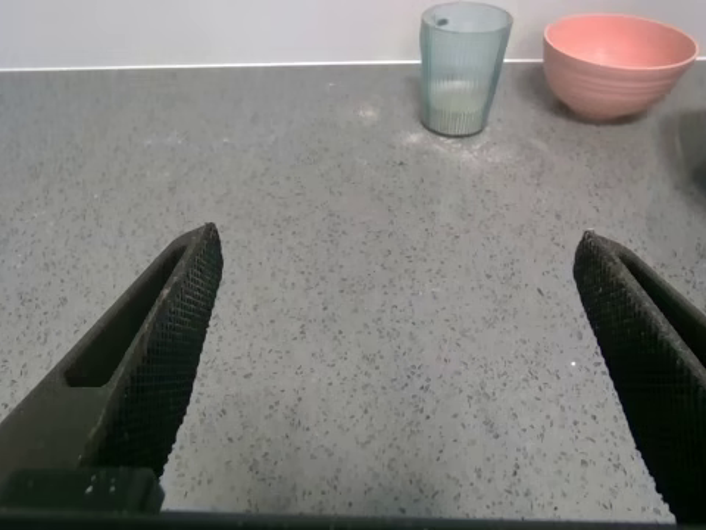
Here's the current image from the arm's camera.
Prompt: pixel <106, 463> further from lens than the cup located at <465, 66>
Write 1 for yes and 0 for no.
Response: 0

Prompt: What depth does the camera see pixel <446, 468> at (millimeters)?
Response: 257 millimeters

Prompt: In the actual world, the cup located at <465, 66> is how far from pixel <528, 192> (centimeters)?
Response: 13.0 centimeters

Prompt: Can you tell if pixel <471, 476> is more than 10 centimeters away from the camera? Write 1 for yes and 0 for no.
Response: 1

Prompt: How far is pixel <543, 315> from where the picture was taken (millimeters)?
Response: 328 millimeters

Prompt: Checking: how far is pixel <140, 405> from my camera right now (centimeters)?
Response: 7.9 centimeters

